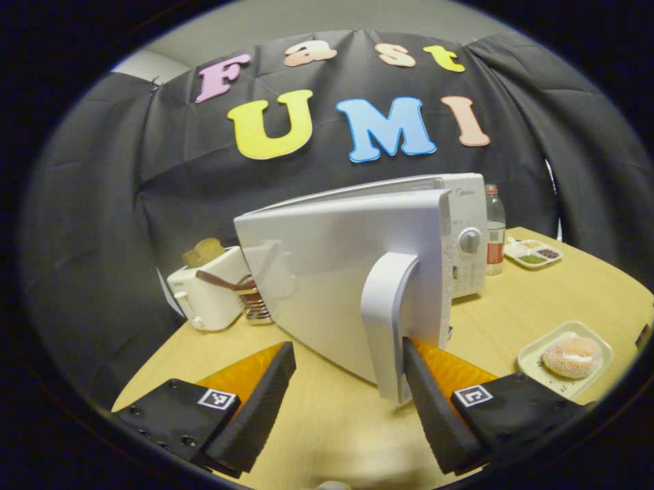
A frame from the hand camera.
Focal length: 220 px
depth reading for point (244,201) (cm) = 73.5
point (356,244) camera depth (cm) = 14.2
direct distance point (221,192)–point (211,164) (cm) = 14.4
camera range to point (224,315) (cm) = 45.7
